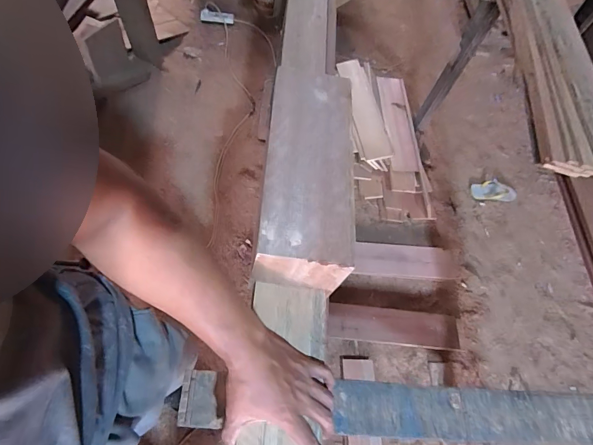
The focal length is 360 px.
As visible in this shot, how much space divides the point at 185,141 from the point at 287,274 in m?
1.371

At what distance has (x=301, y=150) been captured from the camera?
0.540m

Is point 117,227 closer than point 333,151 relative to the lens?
Yes

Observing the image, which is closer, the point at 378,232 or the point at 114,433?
the point at 114,433

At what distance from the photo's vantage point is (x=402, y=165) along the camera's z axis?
162.5 cm

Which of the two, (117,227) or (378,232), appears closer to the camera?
(117,227)

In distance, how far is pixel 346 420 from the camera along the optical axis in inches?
21.82

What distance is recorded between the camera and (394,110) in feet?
5.757

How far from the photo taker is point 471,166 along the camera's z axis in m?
1.854

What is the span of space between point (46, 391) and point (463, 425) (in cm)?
58.5

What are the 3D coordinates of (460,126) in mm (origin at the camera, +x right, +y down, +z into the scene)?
(898, -525, 2031)

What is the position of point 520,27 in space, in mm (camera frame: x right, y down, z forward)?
(596, -520, 1000)

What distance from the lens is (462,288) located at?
4.950ft

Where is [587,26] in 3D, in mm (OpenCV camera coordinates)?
(1396, -942, 1814)

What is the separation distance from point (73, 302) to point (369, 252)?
129.7 centimetres

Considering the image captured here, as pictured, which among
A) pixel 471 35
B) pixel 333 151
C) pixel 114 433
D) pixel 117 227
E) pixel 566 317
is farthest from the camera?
pixel 566 317

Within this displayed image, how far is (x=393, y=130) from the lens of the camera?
5.571ft

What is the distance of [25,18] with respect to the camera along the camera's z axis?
1013 mm

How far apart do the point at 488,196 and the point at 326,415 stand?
5.192ft

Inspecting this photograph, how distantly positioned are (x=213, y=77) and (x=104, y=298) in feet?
5.736

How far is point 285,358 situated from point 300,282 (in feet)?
0.375

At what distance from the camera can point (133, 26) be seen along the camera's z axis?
159.2 cm

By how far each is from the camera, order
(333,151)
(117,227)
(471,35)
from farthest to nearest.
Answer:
1. (471,35)
2. (333,151)
3. (117,227)
